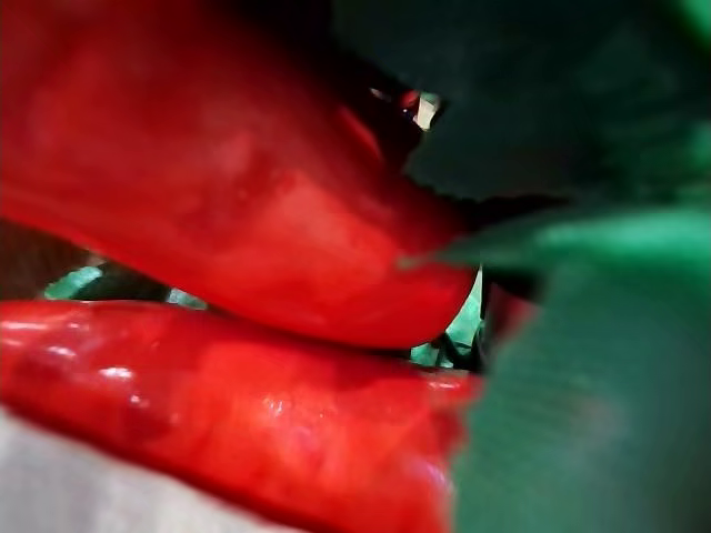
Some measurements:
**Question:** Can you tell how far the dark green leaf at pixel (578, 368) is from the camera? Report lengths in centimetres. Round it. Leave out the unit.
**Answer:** 6

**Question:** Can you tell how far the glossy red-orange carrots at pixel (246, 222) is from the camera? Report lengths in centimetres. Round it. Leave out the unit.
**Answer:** 8

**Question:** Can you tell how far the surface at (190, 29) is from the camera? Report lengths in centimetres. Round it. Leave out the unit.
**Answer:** 6

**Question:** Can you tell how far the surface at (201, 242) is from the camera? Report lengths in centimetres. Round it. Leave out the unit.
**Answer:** 8

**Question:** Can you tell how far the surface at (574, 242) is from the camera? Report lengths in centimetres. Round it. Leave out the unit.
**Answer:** 6

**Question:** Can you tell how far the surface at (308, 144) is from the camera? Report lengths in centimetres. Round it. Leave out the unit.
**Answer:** 7

